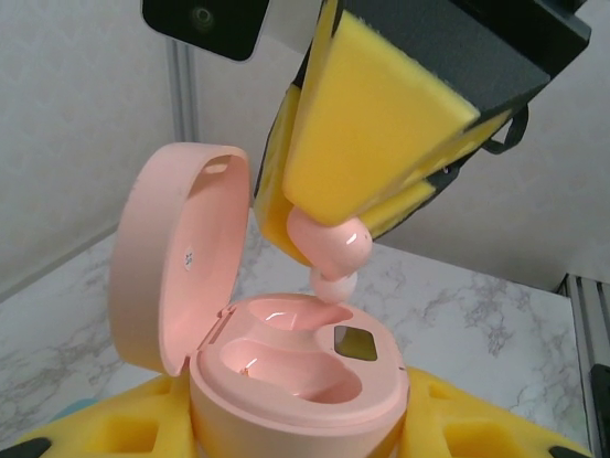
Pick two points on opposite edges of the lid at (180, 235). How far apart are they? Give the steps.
Real span ~ 3.5 cm
Opposite edges: (154, 369), (198, 145)
Span in the image = sqrt((198 - 154)**2 + (369 - 145)**2) = 228 px
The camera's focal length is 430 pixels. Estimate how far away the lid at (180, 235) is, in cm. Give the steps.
Distance = focal length * real span / span in the image = 430 * 3.5 / 228 = 6.6 cm
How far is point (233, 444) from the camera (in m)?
0.064
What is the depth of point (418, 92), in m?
0.084
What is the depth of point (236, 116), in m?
0.809
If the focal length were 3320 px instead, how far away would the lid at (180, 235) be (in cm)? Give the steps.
Distance = focal length * real span / span in the image = 3320 * 3.5 / 228 = 51.0 cm
